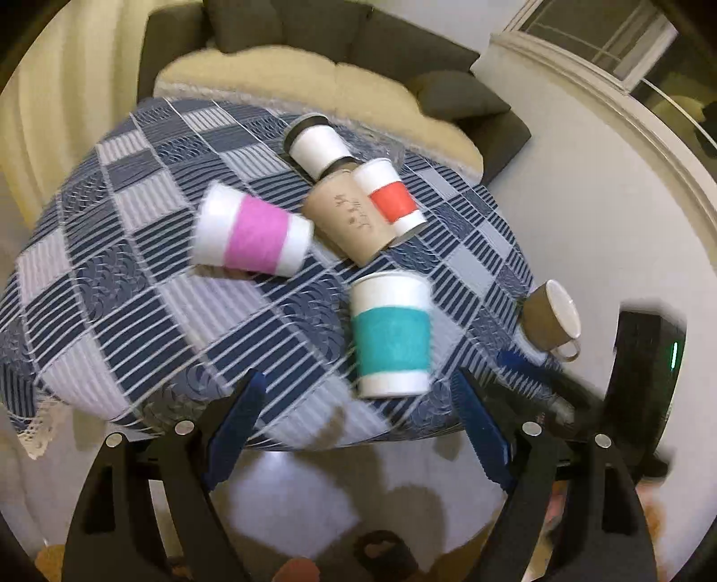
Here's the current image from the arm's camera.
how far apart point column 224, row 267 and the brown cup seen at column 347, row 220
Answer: The distance is about 4.9 in.
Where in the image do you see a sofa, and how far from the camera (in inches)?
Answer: column 341, row 85, 27.5 in
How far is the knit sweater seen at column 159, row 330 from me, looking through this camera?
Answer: I can't spot any knit sweater.
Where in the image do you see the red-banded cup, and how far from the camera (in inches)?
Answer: column 390, row 197, 11.5 in
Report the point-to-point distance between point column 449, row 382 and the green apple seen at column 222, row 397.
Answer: I can't find the green apple in this picture.
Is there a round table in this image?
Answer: Yep.
